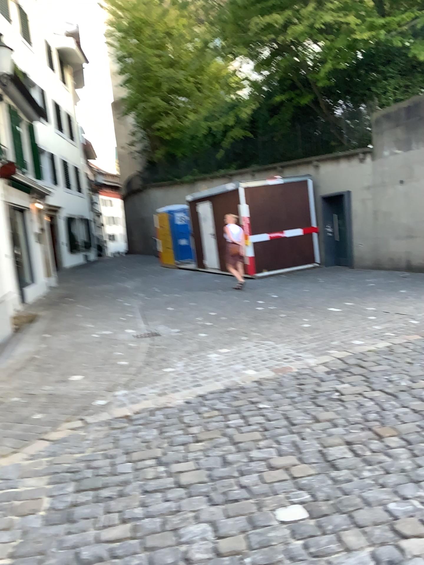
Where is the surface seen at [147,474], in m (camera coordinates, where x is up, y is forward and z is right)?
(-1.16, 2.74, -0.37)

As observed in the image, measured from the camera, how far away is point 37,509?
2.52 m

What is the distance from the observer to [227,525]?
2.19 metres

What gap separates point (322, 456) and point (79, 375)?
304cm

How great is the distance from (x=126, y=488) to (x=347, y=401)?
1759mm

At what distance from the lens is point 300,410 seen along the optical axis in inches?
137

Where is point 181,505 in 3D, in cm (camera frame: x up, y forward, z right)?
(-117, 239, -15)

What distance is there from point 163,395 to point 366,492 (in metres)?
2.22

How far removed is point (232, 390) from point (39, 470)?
1716 mm

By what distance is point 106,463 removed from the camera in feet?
9.67

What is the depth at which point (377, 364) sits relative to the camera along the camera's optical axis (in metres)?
4.33

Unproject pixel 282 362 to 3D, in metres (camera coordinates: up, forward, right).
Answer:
(-0.87, 4.77, 0.73)

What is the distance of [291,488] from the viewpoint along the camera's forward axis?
7.99 ft

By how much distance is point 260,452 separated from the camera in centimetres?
287

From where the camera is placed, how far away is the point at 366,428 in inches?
119

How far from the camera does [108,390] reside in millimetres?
4426
